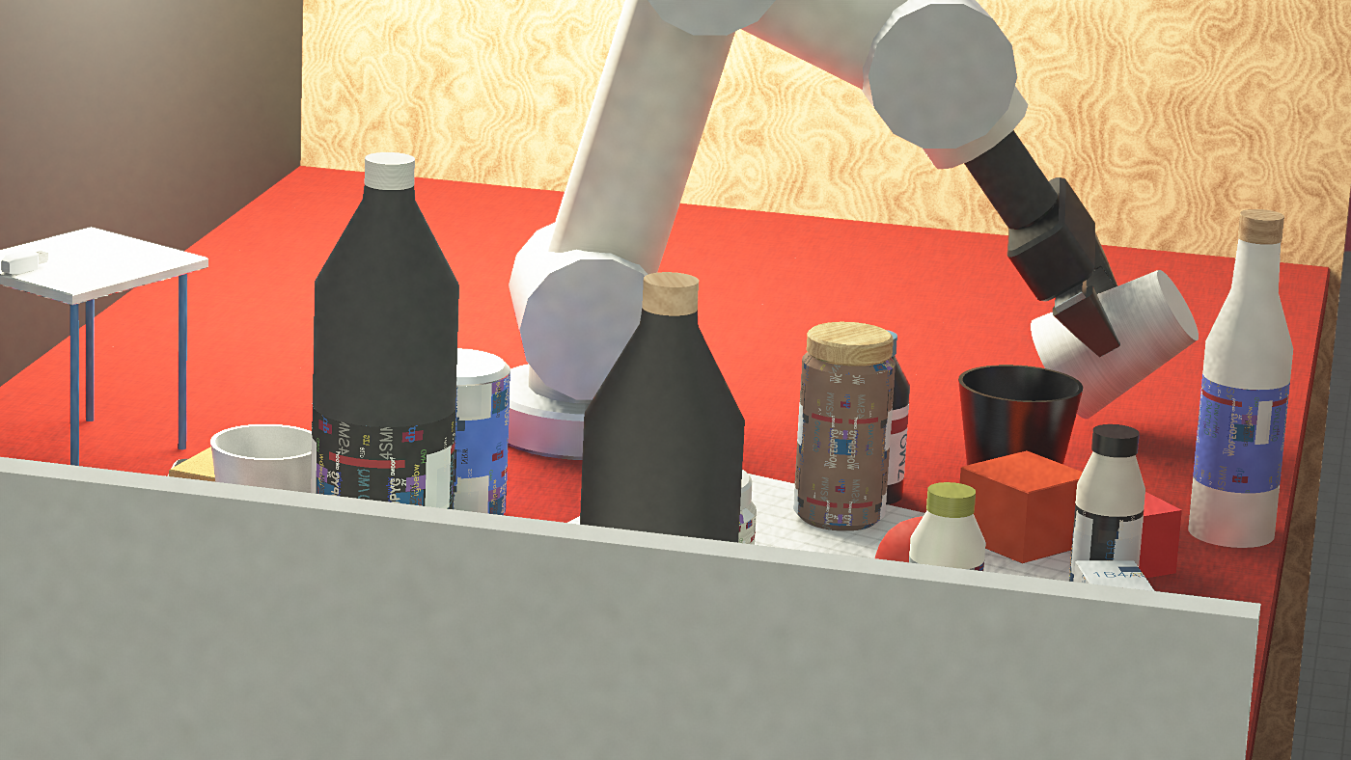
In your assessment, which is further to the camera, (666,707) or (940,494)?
(940,494)

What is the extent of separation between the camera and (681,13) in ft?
8.363

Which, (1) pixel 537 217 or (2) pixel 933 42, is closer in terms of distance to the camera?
(2) pixel 933 42

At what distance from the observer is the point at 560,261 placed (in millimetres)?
2610

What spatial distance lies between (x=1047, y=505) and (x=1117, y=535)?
0.126 m

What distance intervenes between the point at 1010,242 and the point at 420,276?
0.631 metres

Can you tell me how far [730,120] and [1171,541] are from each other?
98.0 cm

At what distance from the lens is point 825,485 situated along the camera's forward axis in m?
2.497

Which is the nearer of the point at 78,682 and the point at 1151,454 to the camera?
the point at 78,682

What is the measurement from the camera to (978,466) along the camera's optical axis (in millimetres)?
2496

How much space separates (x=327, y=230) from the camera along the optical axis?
10.512 ft

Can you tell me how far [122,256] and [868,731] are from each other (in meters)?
1.066

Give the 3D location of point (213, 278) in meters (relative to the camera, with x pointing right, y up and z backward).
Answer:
(-0.387, 0.085, -3.043)

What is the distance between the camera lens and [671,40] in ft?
8.440

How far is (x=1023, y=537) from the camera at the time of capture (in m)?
2.458

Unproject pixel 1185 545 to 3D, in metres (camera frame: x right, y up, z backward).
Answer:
(0.354, -0.115, -2.516)

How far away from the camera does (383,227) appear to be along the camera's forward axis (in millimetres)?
2174
